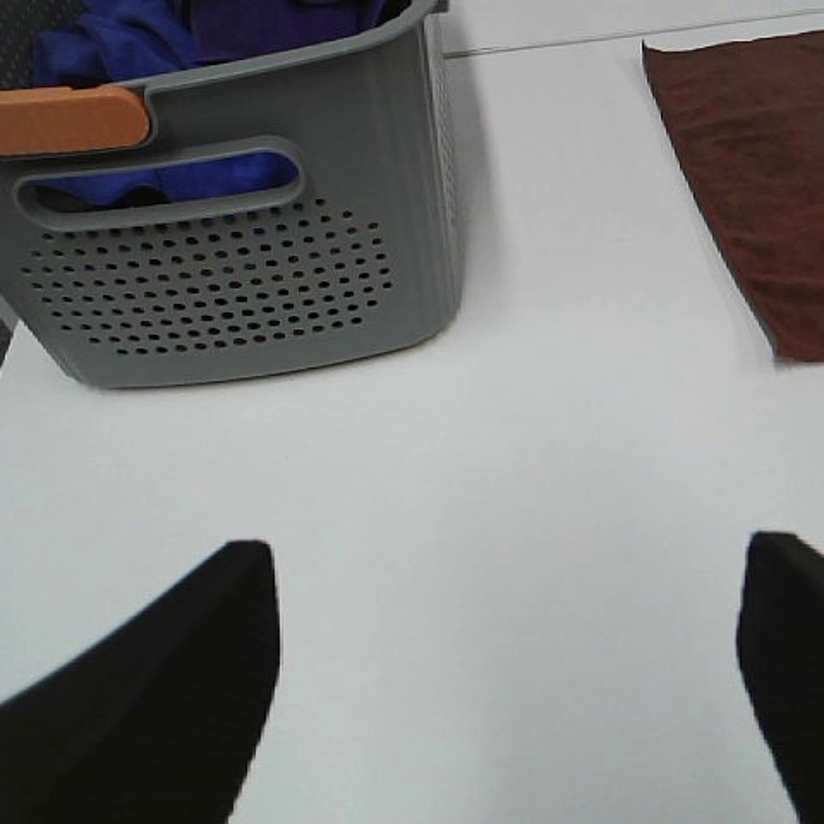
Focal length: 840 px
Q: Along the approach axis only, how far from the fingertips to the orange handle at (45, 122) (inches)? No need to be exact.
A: 9 in more.
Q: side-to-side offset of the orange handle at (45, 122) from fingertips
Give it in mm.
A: Something like 170 mm left.
